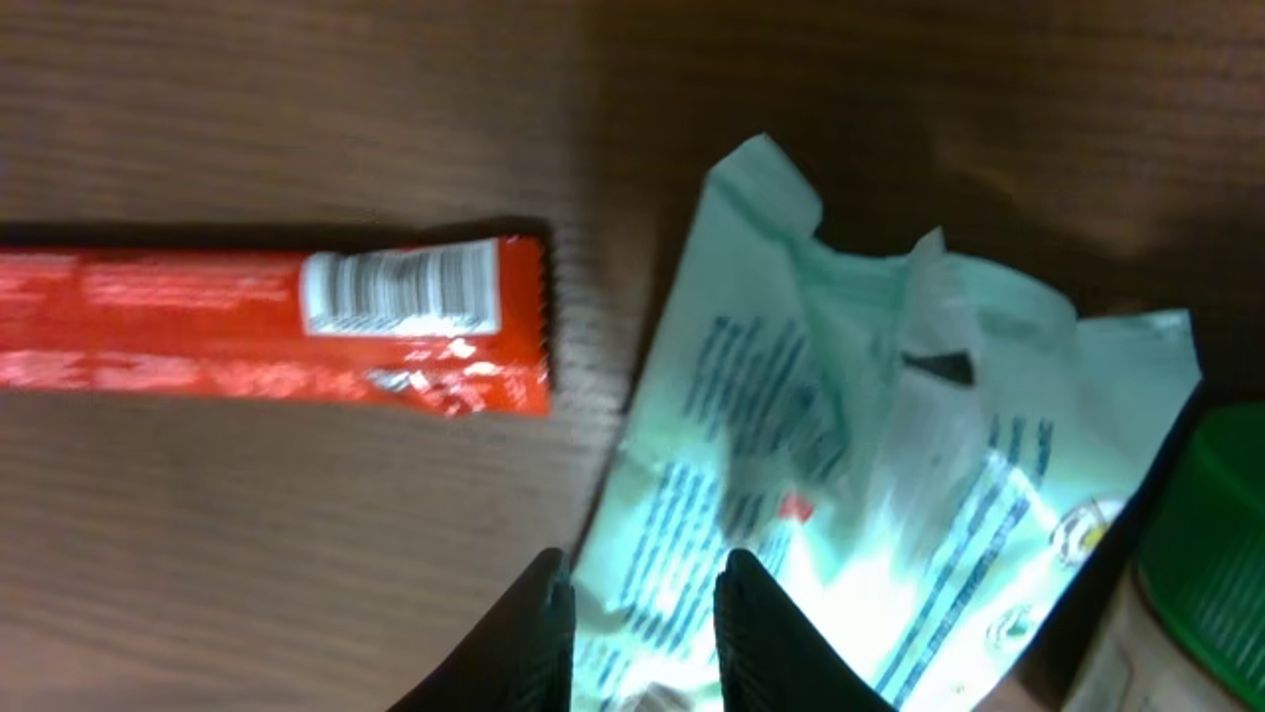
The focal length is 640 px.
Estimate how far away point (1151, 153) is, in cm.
9.4
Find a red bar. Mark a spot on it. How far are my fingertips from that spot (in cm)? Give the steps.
Where the fingertips would meet: at (630, 584), depth ≈ 9.5 cm
Red bar: at (277, 325), depth ≈ 11.4 cm
Ahead = object depth - fingertip depth = 11.4 - 9.5 = 1.9 cm
Right of the fingertips ≈ -6.3 cm
Down from the fingertips ≈ -3.9 cm
Distance = sqrt(ahead^2 + right^2 + down^2) = sqrt(1.9^2 + (-6.3)^2 + (-3.9)^2) = 7.6 cm
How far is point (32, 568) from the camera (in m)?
0.16
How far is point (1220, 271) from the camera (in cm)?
9.8
